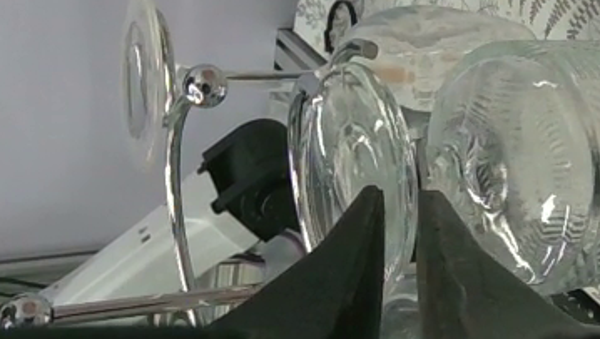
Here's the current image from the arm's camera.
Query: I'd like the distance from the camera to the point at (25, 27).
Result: 0.777 m.
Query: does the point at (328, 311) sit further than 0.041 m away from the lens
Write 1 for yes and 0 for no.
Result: 1
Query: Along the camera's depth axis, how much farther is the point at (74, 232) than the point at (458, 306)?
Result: 0.824 m.
